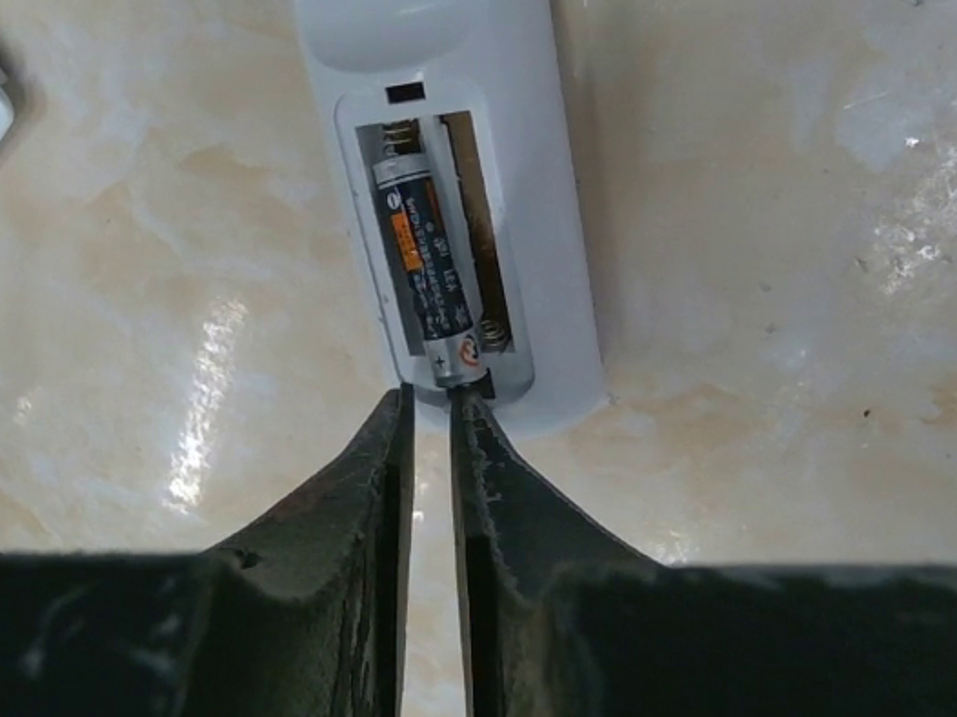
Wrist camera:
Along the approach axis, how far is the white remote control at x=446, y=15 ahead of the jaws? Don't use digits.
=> Three centimetres.
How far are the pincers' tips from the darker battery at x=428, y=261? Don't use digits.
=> Three centimetres.
